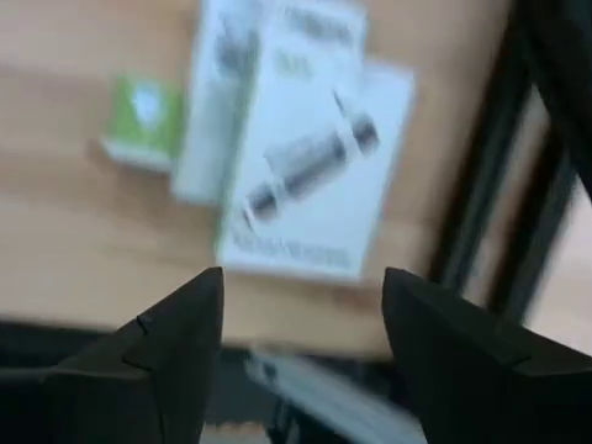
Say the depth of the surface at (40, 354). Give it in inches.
It's about 8.9 in away.

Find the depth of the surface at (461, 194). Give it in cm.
26.5 cm.

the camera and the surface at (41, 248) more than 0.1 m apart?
Yes.

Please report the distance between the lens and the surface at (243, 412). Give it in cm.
Depth: 27.1 cm.

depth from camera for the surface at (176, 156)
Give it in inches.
I'd estimate 8.5 in.

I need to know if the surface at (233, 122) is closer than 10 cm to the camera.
No.

